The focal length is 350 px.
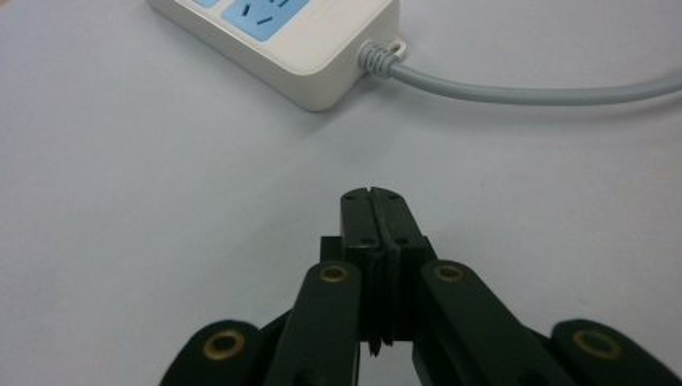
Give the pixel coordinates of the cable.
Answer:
(517, 90)

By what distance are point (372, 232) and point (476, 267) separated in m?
0.073

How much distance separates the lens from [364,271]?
0.080 m

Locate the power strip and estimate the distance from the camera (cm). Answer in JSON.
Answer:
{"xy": [308, 49], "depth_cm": 15.6}

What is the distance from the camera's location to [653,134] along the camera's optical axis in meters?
0.150

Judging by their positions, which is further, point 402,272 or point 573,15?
point 573,15

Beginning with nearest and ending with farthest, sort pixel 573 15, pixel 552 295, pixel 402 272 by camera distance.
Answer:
pixel 402 272, pixel 552 295, pixel 573 15

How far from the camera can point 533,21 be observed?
7.12 inches

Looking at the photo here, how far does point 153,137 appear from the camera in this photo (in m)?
0.188

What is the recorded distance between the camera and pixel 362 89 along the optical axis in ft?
0.591

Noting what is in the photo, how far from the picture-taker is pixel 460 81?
0.568ft

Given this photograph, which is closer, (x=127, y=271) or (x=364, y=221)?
(x=364, y=221)

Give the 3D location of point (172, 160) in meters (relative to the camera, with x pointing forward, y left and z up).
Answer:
(0.181, 0.087, 0.017)

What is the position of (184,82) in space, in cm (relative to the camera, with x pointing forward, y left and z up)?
(20.0, 9.0, 6.4)

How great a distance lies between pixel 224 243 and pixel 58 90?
15.8cm

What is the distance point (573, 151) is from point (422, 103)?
0.229 feet

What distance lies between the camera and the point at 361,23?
15.7cm

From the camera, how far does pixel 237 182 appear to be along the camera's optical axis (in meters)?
0.170
